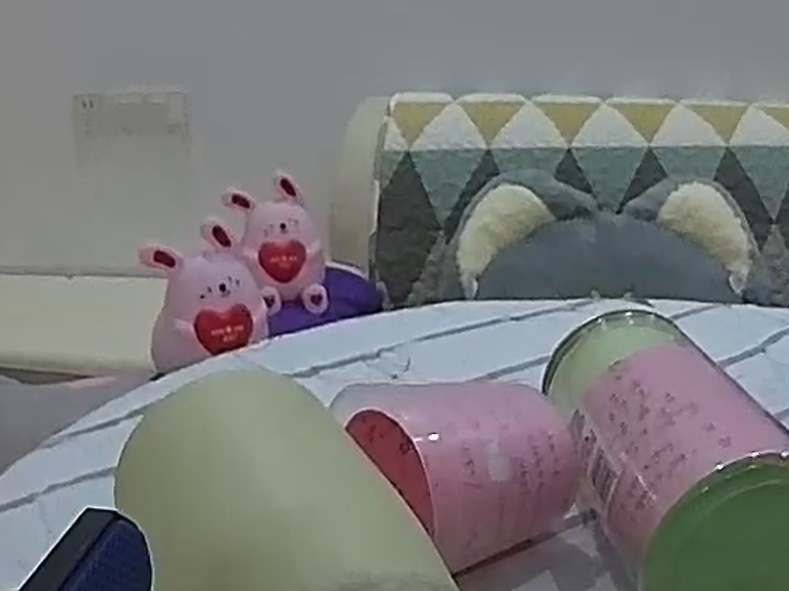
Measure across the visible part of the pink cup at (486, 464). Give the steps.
Physical span ≈ 6.6 cm
Opposite edges: (424, 382), (541, 536)
Apparent span = √((541 − 424)² + (536 − 382)²) = 193 px
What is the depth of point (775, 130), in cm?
116.9
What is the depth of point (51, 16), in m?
1.350
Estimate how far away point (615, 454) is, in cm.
26.7
